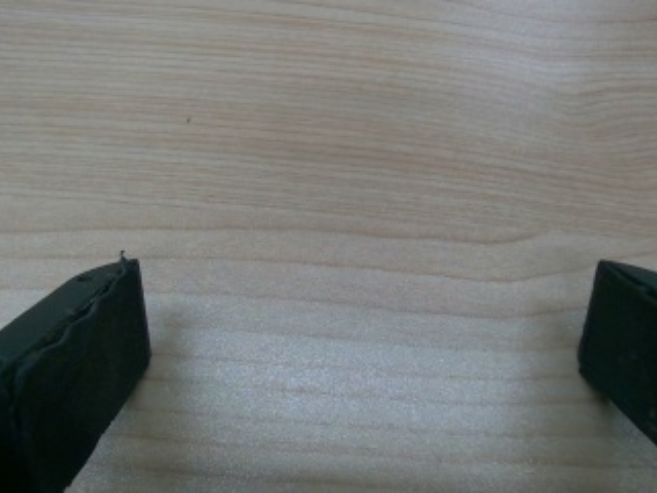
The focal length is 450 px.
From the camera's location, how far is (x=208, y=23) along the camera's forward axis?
14.5cm

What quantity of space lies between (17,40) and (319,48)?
3.83 inches

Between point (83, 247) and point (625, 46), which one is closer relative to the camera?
point (83, 247)

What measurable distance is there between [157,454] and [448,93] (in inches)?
4.70

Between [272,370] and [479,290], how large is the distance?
0.166 feet

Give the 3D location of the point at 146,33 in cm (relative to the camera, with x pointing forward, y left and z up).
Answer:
(14.2, 5.9, 6.9)

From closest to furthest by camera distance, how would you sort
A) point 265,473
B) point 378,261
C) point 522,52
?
1. point 265,473
2. point 378,261
3. point 522,52

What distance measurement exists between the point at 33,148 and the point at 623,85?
17.2 centimetres

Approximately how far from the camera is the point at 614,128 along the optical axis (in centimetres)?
12.7

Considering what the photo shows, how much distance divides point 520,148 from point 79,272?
119mm

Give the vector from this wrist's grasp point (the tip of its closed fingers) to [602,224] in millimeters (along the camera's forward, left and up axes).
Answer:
(0, -62, 12)

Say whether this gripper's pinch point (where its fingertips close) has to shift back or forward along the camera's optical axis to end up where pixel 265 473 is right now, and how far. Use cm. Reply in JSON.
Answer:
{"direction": "back", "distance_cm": 2.6}

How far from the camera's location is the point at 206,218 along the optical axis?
0.112 m

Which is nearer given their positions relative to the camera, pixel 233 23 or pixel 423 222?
pixel 423 222

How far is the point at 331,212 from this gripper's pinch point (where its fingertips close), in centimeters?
1.7

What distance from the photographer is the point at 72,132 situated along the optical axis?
0.124 meters

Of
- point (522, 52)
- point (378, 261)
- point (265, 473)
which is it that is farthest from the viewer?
point (522, 52)

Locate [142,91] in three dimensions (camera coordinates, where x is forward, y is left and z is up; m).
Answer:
(0.131, 0.055, 0.046)

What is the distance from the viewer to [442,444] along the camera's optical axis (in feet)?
0.294

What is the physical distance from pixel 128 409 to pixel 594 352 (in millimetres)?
95

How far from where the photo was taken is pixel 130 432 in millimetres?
89

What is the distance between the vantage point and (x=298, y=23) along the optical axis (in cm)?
14.5

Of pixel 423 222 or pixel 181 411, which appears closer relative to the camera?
pixel 181 411

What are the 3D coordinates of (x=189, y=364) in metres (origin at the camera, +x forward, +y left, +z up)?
(0.095, 0.030, -0.025)

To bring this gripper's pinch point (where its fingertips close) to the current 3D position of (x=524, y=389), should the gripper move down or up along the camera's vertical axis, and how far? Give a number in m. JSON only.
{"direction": "down", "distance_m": 0.024}

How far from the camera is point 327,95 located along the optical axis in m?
0.131

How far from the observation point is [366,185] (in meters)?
0.117
